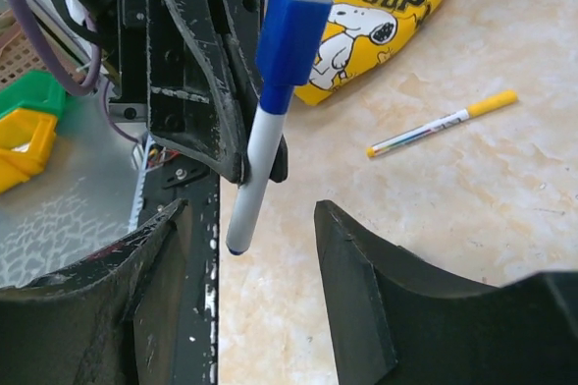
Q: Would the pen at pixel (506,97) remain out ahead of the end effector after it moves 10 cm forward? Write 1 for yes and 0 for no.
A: 1
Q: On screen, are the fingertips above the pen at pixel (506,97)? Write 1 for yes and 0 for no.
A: 0.
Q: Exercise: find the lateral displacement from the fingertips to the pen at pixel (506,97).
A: 22.4 cm to the right or so.
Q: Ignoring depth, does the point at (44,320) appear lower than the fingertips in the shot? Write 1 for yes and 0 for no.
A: 1.
